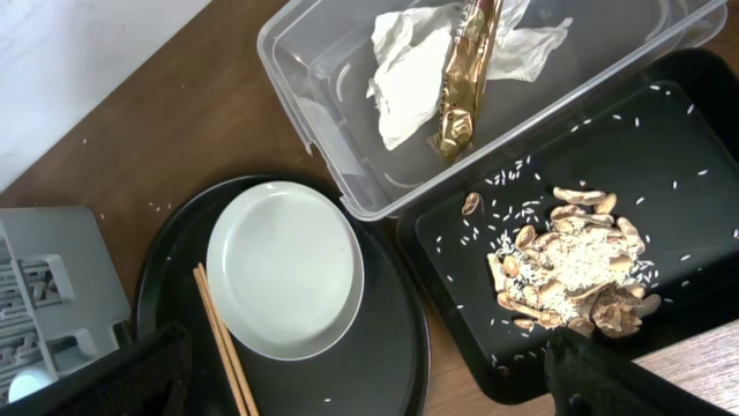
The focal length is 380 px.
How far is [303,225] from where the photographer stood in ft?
1.315

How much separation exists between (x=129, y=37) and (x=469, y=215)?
434 mm

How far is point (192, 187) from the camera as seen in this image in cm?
45.5

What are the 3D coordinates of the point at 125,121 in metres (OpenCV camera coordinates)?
(-0.317, -0.112, 0.489)

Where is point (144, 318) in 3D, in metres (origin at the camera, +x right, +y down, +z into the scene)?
(-0.273, 0.138, 0.460)

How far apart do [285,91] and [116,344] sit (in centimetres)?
37.7

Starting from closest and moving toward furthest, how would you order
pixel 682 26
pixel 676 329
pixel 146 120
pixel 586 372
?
pixel 586 372
pixel 682 26
pixel 676 329
pixel 146 120

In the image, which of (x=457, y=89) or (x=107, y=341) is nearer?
(x=457, y=89)

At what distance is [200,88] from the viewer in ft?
1.486

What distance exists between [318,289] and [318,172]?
124 millimetres

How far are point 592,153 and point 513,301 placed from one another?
0.146 meters

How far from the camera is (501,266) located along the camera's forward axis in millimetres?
341

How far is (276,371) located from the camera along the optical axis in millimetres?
413

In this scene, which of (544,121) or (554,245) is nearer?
(544,121)

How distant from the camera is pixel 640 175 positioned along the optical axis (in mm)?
310

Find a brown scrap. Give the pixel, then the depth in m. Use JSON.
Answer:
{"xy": [469, 69], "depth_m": 0.325}

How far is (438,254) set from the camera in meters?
0.361

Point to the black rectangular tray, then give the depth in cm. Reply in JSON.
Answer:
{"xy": [682, 150], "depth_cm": 30.2}

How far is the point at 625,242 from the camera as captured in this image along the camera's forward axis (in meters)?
0.309
